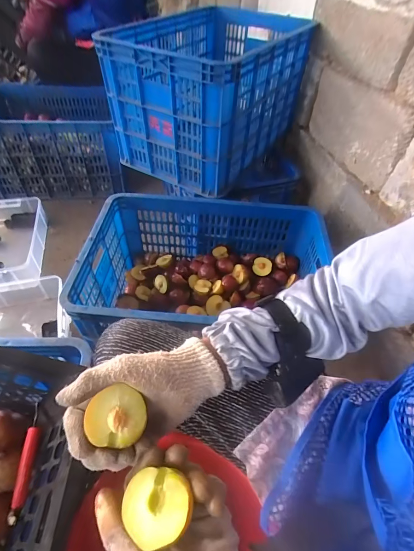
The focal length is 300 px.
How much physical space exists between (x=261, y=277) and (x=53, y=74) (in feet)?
4.116

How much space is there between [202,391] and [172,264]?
59.8 centimetres

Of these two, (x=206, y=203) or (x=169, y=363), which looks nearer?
(x=169, y=363)

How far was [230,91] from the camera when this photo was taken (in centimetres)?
62.3

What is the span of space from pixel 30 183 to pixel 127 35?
0.682 m

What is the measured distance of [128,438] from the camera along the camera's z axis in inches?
9.45

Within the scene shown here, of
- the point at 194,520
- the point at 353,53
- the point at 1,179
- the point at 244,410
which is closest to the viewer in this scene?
the point at 194,520

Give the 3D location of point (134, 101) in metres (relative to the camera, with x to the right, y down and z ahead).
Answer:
(-0.177, -0.423, 0.730)

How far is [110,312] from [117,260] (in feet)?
1.012

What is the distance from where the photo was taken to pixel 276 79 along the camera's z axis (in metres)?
0.778

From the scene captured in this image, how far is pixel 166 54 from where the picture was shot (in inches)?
23.48

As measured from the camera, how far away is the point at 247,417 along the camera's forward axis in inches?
14.05

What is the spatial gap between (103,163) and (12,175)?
344 millimetres

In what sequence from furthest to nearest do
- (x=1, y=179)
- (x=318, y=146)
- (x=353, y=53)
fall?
(x=1, y=179)
(x=318, y=146)
(x=353, y=53)

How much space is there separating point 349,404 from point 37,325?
2.871ft

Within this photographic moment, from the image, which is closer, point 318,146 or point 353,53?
point 353,53

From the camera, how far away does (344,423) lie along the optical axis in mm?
350

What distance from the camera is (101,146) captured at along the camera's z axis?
1.105m

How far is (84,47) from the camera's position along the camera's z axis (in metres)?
1.366

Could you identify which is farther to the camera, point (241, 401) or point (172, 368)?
point (241, 401)

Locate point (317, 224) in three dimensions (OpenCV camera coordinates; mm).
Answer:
(266, -122, 717)

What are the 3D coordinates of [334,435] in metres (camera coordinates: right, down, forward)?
(0.148, 0.186, 0.348)

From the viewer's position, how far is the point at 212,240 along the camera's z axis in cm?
86.0
